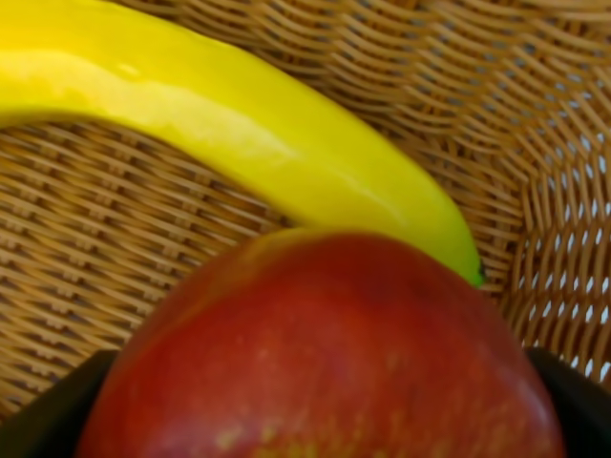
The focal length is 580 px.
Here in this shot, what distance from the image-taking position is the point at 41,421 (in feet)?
0.29

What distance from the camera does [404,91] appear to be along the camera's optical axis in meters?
0.18

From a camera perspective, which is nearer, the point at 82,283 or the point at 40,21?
the point at 40,21

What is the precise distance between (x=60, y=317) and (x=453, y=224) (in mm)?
120

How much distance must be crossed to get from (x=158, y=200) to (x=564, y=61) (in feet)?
0.40

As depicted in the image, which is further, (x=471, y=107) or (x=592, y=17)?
(x=471, y=107)

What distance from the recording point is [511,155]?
0.19 metres

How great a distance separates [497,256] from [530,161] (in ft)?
0.10

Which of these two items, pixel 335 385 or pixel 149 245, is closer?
pixel 335 385

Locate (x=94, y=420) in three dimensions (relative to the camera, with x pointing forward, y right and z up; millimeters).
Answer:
(88, -32, -28)

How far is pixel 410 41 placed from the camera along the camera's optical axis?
16.1cm

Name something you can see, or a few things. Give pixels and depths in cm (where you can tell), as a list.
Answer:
- banana (239, 124): 14.8 cm
- weave (94, 268): 18.1 cm
- apple (325, 352)

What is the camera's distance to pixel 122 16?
149mm

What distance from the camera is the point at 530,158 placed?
0.608 ft

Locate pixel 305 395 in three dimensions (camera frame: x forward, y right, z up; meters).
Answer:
(0.074, 0.000, -0.021)

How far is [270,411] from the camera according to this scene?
73 millimetres

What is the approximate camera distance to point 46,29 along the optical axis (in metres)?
0.15

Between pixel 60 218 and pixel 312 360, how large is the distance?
0.430 ft
